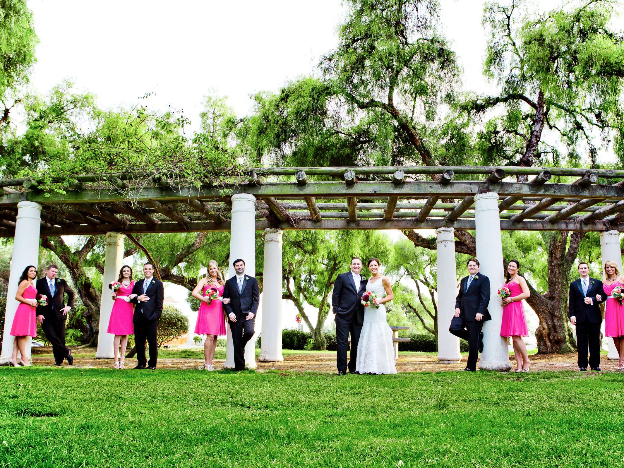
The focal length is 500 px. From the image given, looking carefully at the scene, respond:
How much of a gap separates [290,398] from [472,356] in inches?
165

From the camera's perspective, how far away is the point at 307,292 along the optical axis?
77.7ft

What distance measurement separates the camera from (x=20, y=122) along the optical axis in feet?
44.7

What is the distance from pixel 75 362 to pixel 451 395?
8.73 metres

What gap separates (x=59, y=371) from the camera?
7.61m

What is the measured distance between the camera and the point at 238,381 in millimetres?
6314

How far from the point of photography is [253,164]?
9.31m

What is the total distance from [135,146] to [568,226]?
9800 millimetres

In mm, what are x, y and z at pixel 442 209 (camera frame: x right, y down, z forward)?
(3057, -570, 11702)

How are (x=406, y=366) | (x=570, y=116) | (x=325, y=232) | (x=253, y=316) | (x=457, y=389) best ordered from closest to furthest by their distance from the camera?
(x=457, y=389)
(x=253, y=316)
(x=406, y=366)
(x=570, y=116)
(x=325, y=232)

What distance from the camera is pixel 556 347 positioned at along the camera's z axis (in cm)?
1435

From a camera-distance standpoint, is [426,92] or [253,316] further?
[426,92]

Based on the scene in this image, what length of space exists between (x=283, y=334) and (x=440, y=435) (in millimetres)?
22846

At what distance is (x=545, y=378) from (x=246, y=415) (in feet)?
15.3

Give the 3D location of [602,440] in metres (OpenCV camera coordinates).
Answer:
(1.92, 1.36, 3.27)

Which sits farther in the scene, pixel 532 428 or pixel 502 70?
pixel 502 70

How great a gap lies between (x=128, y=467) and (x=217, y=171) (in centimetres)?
670

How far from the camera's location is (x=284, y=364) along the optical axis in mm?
10885

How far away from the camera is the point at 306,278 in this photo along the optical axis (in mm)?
23701

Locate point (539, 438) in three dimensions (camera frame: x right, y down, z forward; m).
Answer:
(1.52, 1.37, 3.32)

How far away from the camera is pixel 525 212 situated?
11.0m

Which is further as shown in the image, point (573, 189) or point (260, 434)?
point (573, 189)

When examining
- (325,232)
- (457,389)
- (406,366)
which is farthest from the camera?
(325,232)
